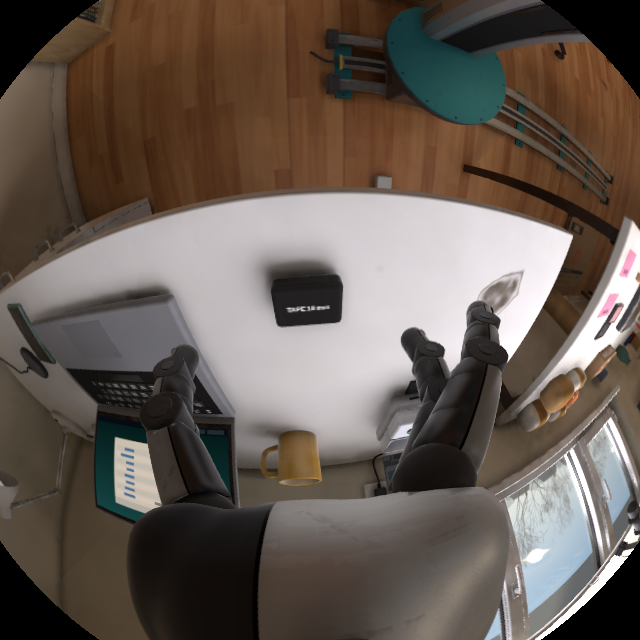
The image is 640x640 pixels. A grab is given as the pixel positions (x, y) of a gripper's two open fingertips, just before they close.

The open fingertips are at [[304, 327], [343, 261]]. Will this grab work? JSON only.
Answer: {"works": true}

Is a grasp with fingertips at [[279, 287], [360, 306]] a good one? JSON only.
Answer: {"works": false, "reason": "finger_hits_object"}

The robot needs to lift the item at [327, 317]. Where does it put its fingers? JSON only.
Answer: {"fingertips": [[301, 253], [312, 330]]}

